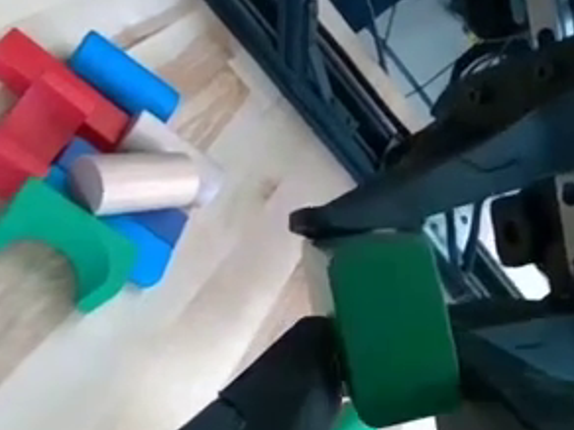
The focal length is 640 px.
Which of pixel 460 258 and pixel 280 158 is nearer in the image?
pixel 280 158

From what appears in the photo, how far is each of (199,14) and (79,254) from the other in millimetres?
253

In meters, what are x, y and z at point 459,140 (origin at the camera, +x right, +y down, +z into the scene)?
(0.042, -0.018, 0.152)

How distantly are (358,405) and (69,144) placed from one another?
0.936ft

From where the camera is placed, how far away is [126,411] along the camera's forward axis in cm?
30.5

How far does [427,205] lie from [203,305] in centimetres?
24.9

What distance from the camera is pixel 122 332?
324 mm

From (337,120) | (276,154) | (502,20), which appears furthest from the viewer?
(337,120)

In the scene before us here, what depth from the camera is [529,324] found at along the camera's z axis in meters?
0.142

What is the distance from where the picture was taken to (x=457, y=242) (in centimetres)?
56.6

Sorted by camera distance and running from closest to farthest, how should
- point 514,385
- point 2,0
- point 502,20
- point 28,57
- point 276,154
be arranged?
point 514,385
point 502,20
point 28,57
point 2,0
point 276,154

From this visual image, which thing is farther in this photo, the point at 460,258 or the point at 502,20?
the point at 460,258

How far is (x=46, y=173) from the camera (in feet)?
0.988

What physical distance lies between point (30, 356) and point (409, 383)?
9.50 inches

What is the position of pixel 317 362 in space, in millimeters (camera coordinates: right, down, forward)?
(4, 20, 87)

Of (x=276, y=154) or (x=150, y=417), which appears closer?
(x=150, y=417)

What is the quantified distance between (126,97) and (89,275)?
0.365 feet

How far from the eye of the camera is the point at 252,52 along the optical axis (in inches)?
20.20

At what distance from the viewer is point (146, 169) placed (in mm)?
324

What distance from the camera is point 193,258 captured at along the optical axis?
37.7 cm

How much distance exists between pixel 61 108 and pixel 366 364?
0.284 meters

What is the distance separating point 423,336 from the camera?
88 mm

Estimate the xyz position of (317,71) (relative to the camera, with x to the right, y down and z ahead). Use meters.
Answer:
(0.025, -0.113, 0.504)
